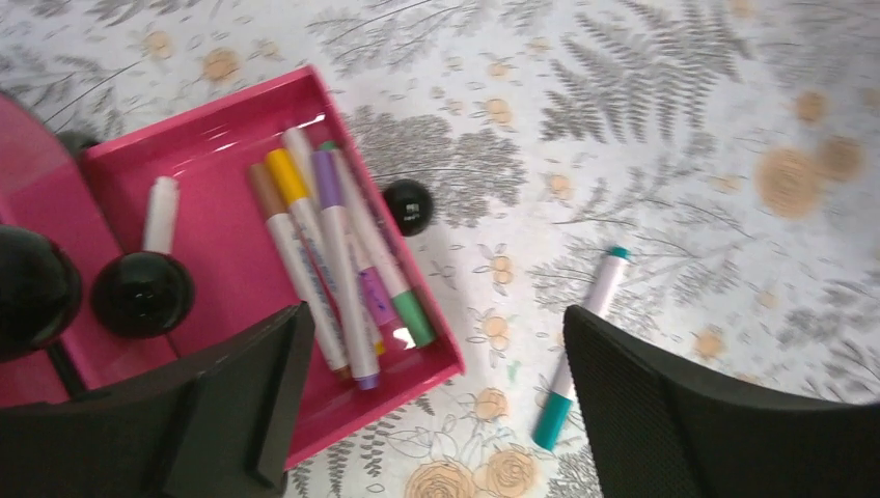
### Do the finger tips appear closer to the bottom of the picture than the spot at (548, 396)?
No.

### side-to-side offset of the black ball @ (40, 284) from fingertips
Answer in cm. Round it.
9 centimetres left.

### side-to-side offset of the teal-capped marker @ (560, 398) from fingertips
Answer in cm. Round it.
7 centimetres right.

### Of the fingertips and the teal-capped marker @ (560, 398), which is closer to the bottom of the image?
The teal-capped marker @ (560, 398).

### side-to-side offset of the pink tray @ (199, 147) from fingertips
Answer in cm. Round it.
13 centimetres left.

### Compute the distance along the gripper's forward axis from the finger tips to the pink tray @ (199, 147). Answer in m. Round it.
About 0.11 metres.

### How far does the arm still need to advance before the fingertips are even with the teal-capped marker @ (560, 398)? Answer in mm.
About 17 millimetres.

